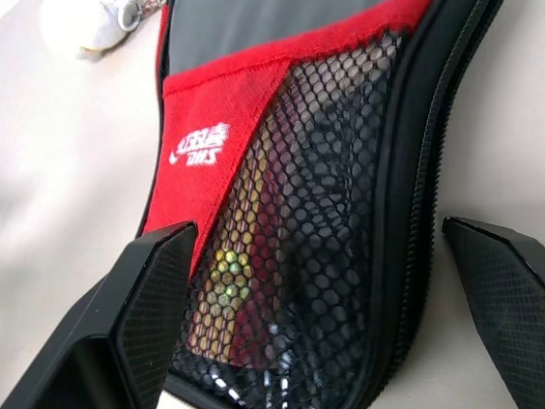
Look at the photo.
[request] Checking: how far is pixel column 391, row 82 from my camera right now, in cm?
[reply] 9.8
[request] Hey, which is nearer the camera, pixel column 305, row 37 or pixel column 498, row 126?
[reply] pixel column 498, row 126
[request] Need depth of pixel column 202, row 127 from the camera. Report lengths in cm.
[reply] 14.7
